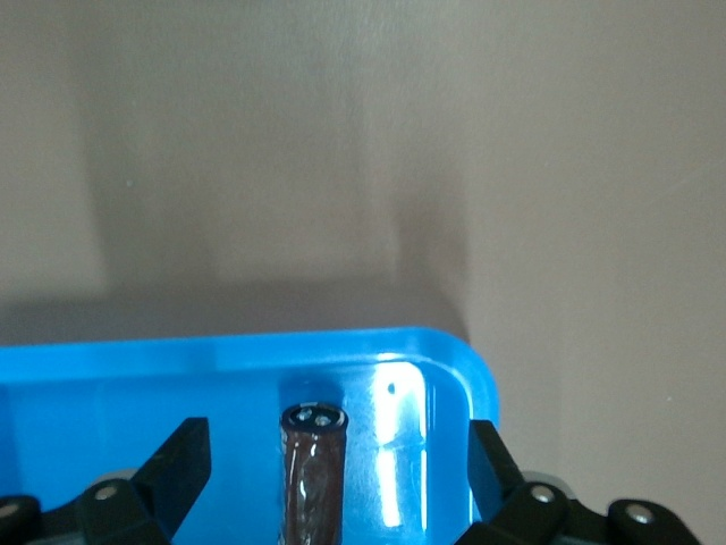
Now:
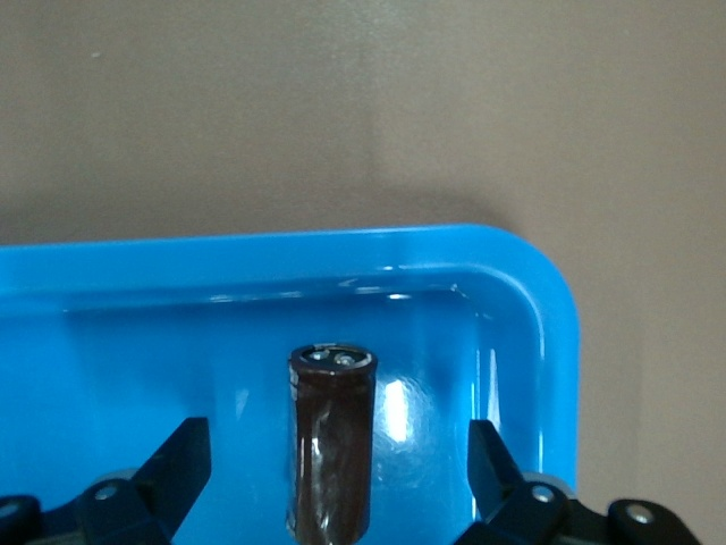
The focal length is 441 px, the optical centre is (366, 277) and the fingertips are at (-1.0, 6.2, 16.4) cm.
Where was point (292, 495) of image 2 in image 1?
[282, 521]
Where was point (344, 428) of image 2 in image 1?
[322, 475]
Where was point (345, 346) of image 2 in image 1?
[324, 405]
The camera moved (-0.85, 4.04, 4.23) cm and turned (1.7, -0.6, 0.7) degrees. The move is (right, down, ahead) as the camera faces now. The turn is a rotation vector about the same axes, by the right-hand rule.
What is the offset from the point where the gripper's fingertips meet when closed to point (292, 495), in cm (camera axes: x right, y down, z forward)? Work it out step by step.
Same point in image 1: (282, 521)
Lens distortion: small
With the camera's turn undone = (282, 521) rotated by (-1.7, 0.6, -0.7) degrees = (288, 539)
Parallax in y = 539 - 495 = 44 px
Pixels from centre = 539 - 277 = 262 px
Depth = (focal length * move down - pixels from centre * move ahead) / parallax = (441 * 4.04 - 262 * 4.23) / 44 = (1781.64 - 1108.26) / 44 = 673.38 / 44 = 15.3 cm
Right of the camera = (x - centre x) * depth / focal length = (292 - 366) * 15.3 / 441 = -2.6 cm
Down from the camera = (y - centre y) * depth / focal length = (495 - 277) * 15.3 / 441 = 7.6 cm
Offset = (right, down, depth) - fingertips = (-2.6, 7.6, 15.3) - (-1.0, 6.2, 16.4) = (-1.6, 1.4, -1.1) cm
Is that point where the fingertips would close? maybe
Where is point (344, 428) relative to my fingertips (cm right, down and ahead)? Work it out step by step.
Same point in image 1: (322, 475)
Lens distortion: small
With the camera's turn undone = (322, 475) rotated by (-1.7, 0.6, -0.7) degrees = (329, 491)
Parallax in y = 491 - 428 = 63 px
Pixels from centre = 491 - 277 = 214 px
Depth = (focal length * move down - pixels from centre * move ahead) / parallax = (441 * 4.04 - 214 * 4.23) / 63 = (1781.64 - 905.22) / 63 = 876.42 / 63 = 13.9 cm
Right of the camera = (x - centre x) * depth / focal length = (344 - 366) * 13.9 / 441 = -0.7 cm
Down from the camera = (y - centre y) * depth / focal length = (428 - 277) * 13.9 / 441 = 4.8 cm
Offset = (right, down, depth) - fingertips = (-0.7, 4.8, 13.9) - (-1.0, 6.2, 16.4) = (0.3, -1.4, -2.5) cm
Is that point where the fingertips would close? maybe
